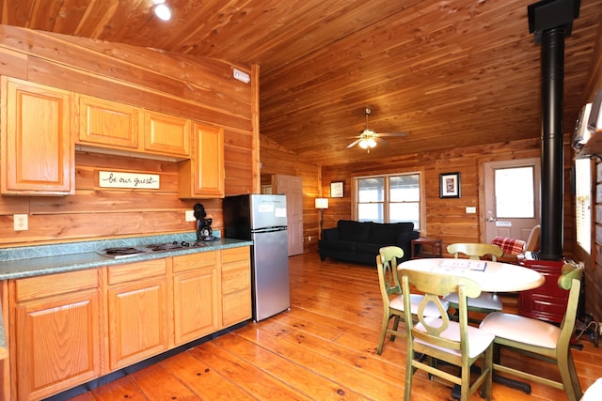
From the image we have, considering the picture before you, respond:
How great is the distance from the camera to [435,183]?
620cm

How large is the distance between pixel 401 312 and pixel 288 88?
3.75m

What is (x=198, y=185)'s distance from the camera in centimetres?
290

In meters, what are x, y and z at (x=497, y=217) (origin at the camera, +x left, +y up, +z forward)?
(-3.75, -0.32, 5.46)

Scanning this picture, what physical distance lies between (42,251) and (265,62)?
3.08m

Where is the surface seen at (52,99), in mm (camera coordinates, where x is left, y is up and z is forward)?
(1761, 719, 2020)

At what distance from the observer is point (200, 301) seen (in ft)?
8.43

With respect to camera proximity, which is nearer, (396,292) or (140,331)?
(140,331)

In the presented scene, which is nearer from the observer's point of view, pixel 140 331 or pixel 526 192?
pixel 140 331

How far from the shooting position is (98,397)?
1920 millimetres

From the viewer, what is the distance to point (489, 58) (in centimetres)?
342

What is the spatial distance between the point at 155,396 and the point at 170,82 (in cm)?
280

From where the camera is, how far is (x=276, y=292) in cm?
327

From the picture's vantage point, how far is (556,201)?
2.76m

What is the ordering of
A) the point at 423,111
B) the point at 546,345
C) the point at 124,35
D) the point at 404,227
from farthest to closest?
the point at 404,227 → the point at 423,111 → the point at 124,35 → the point at 546,345

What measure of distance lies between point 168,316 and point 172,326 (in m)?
0.09

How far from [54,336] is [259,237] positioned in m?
1.77

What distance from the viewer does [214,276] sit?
2684mm

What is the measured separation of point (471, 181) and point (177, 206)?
17.9ft

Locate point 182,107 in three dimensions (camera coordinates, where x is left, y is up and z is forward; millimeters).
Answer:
(1272, 1003, 3074)

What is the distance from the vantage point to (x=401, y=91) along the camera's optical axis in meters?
4.26

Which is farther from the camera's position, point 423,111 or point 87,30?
point 423,111

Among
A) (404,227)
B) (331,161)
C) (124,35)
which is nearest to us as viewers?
(124,35)
